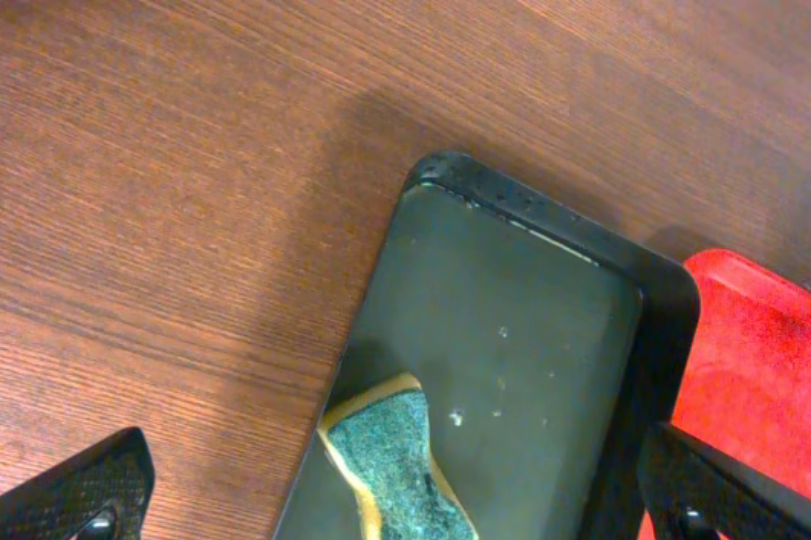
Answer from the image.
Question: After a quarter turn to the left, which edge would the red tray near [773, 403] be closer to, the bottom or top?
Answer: top

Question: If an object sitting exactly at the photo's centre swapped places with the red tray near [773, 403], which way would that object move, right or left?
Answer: right

